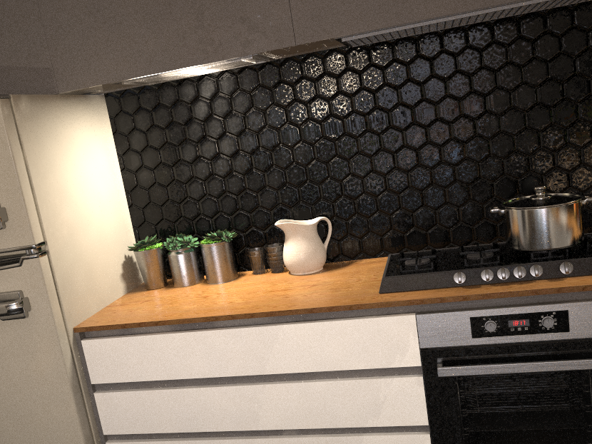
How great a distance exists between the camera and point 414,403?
6.57ft

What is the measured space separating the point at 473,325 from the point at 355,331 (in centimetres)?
36

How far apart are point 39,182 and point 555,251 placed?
1728mm

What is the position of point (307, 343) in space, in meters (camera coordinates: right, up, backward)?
(0.04, -0.39, -2.04)

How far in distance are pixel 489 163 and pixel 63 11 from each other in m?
1.64

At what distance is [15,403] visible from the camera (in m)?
2.20

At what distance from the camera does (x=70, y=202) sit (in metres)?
2.31

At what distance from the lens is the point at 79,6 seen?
2.25 m

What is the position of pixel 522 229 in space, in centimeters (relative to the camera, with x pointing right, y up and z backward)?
(71, -2, -201)

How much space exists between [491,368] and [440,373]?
0.15m

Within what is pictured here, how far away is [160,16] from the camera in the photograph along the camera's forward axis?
2194 mm

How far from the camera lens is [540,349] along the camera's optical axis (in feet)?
6.20

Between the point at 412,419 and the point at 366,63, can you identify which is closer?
the point at 412,419

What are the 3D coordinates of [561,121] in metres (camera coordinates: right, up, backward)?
(0.95, 0.36, -2.32)

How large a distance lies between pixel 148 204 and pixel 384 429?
53.6 inches

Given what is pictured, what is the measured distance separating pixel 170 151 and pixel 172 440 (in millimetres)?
1166

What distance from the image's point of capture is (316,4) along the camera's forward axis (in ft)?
6.84

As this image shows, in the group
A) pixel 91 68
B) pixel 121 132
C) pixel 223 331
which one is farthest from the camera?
pixel 121 132

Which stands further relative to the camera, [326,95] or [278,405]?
[326,95]

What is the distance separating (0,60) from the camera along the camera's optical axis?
92.4 inches

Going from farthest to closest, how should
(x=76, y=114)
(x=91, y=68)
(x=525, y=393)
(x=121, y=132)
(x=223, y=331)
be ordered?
(x=121, y=132), (x=76, y=114), (x=91, y=68), (x=223, y=331), (x=525, y=393)

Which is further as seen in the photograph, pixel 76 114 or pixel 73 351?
pixel 76 114

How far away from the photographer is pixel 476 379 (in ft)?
6.39
